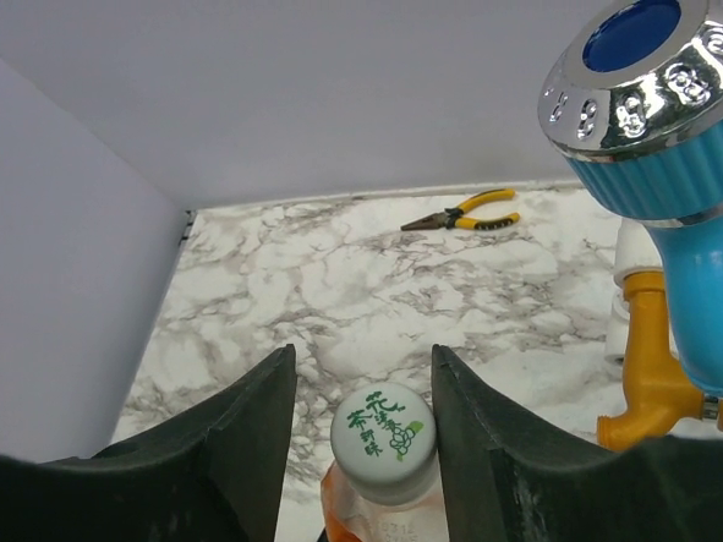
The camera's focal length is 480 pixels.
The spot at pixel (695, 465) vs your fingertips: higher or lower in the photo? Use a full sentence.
The spot at pixel (695, 465) is lower in the photo.
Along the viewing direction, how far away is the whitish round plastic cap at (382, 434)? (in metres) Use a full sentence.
The distance between the lens and the whitish round plastic cap at (382, 434) is 0.125 metres.
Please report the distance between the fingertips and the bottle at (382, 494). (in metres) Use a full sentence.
Right now, the bottle at (382, 494) is 0.041 metres from the gripper tips.
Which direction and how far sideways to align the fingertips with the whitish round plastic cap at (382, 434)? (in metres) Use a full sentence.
The side offset from the fingertips to the whitish round plastic cap at (382, 434) works out to 0.006 metres right.
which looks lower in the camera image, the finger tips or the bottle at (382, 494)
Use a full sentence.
In the camera image, the bottle at (382, 494) appears lower than the finger tips.
